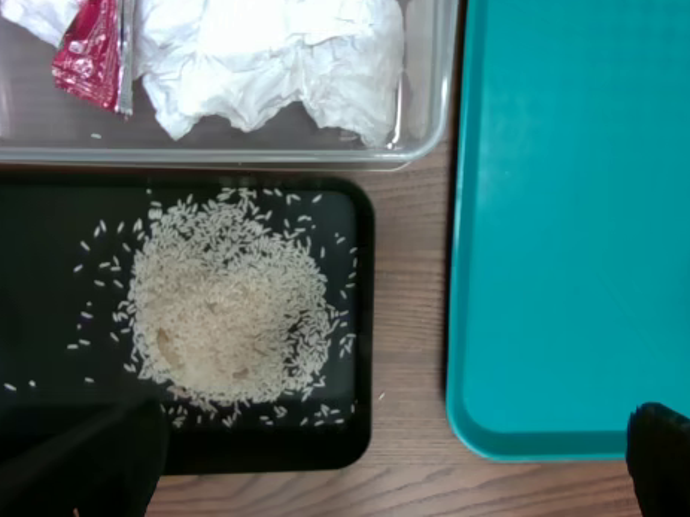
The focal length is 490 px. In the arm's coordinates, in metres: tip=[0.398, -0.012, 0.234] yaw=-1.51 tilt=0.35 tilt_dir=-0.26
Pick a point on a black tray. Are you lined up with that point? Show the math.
Black tray: pixel (32, 212)
Going straight down, the gripper lands at: (358, 255)
Error right in the picture: about -0.207 m
Error up in the picture: about 0.030 m
Picture right, in the arm's axes = (cos(yaw), sin(yaw)) = (cos(-1.51), sin(-1.51)) = (0.061, -0.998)
Picture up, in the arm's axes = (-sin(yaw), cos(yaw)) = (0.998, 0.061)
Move = error right * picture right + error up * picture up = -0.207 * (0.061, -0.998) + 0.030 * (0.998, 0.061) = (0.017, 0.208) m
Target = tip + move = (0.398, -0.012) + (0.017, 0.208) = (0.415, 0.196) m
Distance to move = sqrt(0.017^2 + 0.208^2) = 0.209 m
Lined up (within 0.02 m)? 0.209 >= 0.02, so no
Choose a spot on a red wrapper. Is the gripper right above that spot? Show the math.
Red wrapper: pixel (91, 61)
Going straight down, the gripper lands at: (358, 255)
Error right in the picture: about -0.141 m
Error up in the picture: about 0.111 m
Picture right, in the arm's axes = (cos(yaw), sin(yaw)) = (cos(-1.51), sin(-1.51)) = (0.061, -0.998)
Picture up, in the arm's axes = (-sin(yaw), cos(yaw)) = (0.998, 0.061)
Move = error right * picture right + error up * picture up = -0.141 * (0.061, -0.998) + 0.111 * (0.998, 0.061) = (0.102, 0.147) m
Target = tip + move = (0.398, -0.012) + (0.102, 0.147) = (0.500, 0.135) m
Distance to move = sqrt(0.102^2 + 0.147^2) = 0.179 m
Lined up (within 0.02 m)? 0.179 >= 0.02, so no
